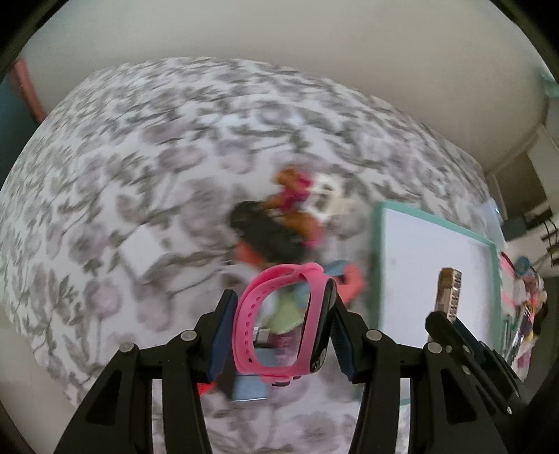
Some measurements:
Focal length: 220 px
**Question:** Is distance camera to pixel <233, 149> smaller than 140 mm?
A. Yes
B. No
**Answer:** B

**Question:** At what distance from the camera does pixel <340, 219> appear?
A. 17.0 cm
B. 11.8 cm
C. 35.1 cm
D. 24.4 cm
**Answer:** D

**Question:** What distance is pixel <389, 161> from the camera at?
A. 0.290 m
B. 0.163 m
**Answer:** A

